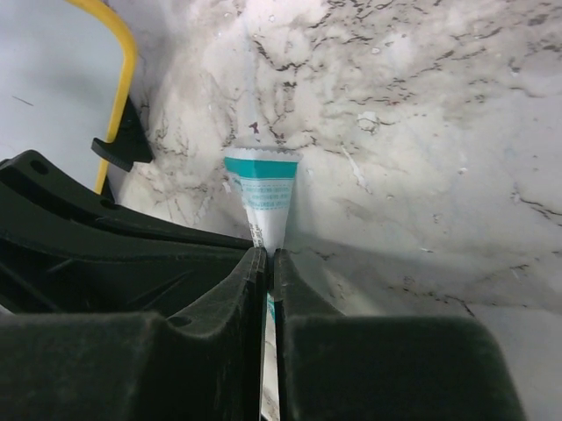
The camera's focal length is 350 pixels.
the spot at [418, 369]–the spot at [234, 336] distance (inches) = 1.6
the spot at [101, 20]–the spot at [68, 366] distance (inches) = 7.0
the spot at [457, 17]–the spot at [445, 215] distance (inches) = 2.1
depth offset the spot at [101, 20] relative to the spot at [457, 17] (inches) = 2.9
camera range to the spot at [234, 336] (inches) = 2.5
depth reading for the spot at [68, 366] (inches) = 1.2
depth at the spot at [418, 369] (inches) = 1.2
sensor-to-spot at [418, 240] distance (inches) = 4.4
